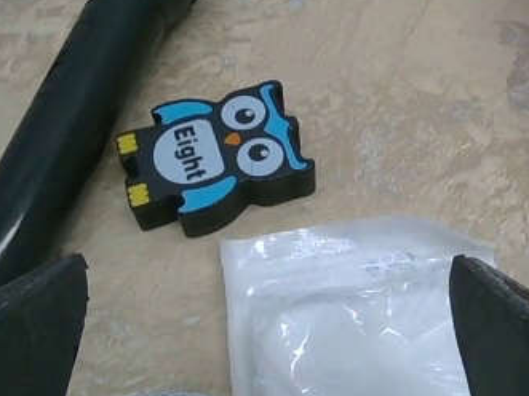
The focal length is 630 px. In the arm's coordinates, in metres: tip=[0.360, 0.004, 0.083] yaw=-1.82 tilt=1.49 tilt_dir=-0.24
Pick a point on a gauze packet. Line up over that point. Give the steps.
Gauze packet: at (346, 377)
Going straight down, the gripper lands at: (283, 355)
Gap right in the image ≈ 0.018 m
Gap up in the image ≈ -0.007 m
Image right, in the arm's axes = (cos(yaw), sin(yaw)) = (cos(-1.82), sin(-1.82)) = (-0.247, -0.969)
Image up, in the arm's axes = (-sin(yaw), cos(yaw)) = (0.969, -0.247)
Move = gap right × image right + gap up × image up = 0.018 × (-0.247, -0.969) + (-0.007) × (0.969, -0.247) = (-0.011, -0.016) m
Target = tip + move = (0.360, 0.004) + (-0.011, -0.016) = (0.349, -0.012) m
Distance to move = √((-0.011)² + (-0.016)²) = 0.019 m
Lined up before the move (within 0.02 m)? 0.019 < 0.02, so yes
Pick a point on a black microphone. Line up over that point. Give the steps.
Black microphone: at (72, 130)
Going straight down, the gripper lands at: (283, 355)
Gap right in the image ≈ -0.079 m
Gap up in the image ≈ 0.083 m
Image right, in the arm's axes = (cos(yaw), sin(yaw)) = (cos(-1.82), sin(-1.82)) = (-0.247, -0.969)
Image up, in the arm's axes = (-sin(yaw), cos(yaw)) = (0.969, -0.247)
Move = gap right × image right + gap up × image up = -0.079 × (-0.247, -0.969) + 0.083 × (0.969, -0.247) = (0.100, 0.056) m
Target = tip + move = (0.360, 0.004) + (0.100, 0.056) = (0.460, 0.060) m
Distance to move = √(0.100² + 0.056²) = 0.115 m
Lined up before the move (within 0.02 m)? 0.115 ≥ 0.02, so no
